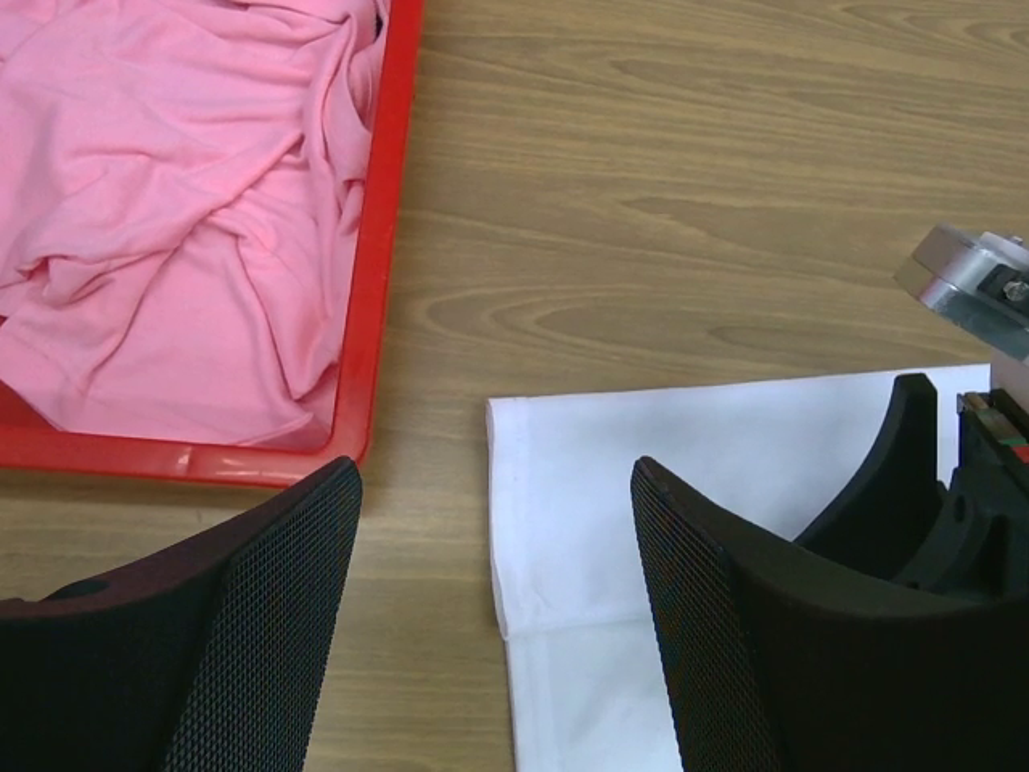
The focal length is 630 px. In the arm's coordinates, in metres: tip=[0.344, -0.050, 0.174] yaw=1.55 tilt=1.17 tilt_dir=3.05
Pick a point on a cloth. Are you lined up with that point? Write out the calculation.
Cloth: at (590, 711)
Where the gripper would land if it went straight down: (454, 526)
Error right in the picture: about 0.064 m
Error up in the picture: about -0.083 m
Picture right, in the arm's axes = (cos(yaw), sin(yaw)) = (cos(1.55), sin(1.55)) = (0.021, 1.000)
Picture up, in the arm's axes = (-sin(yaw), cos(yaw)) = (-1.000, 0.021)
Move = error right * picture right + error up * picture up = 0.064 * (0.021, 1.000) + (-0.083) * (-1.000, 0.021) = (0.084, 0.062) m
Goal = tip + move = (0.344, -0.050) + (0.084, 0.062) = (0.428, 0.012) m
Distance to move = sqrt(0.084^2 + 0.062^2) = 0.104 m
Lined up (within 0.02 m)? 0.104 >= 0.02, so no
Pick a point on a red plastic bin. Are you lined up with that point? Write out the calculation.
Red plastic bin: at (29, 443)
Where the gripper would land if it went straight down: (454, 526)
Error right in the picture: about -0.147 m
Error up in the picture: about 0.020 m
Picture right, in the arm's axes = (cos(yaw), sin(yaw)) = (cos(1.55), sin(1.55)) = (0.021, 1.000)
Picture up, in the arm's axes = (-sin(yaw), cos(yaw)) = (-1.000, 0.021)
Move = error right * picture right + error up * picture up = -0.147 * (0.021, 1.000) + 0.020 * (-1.000, 0.021) = (-0.023, -0.147) m
Goal = tip + move = (0.344, -0.050) + (-0.023, -0.147) = (0.321, -0.197) m
Distance to move = sqrt((-0.023)^2 + (-0.147)^2) = 0.149 m
Lined up (within 0.02 m)? 0.149 >= 0.02, so no
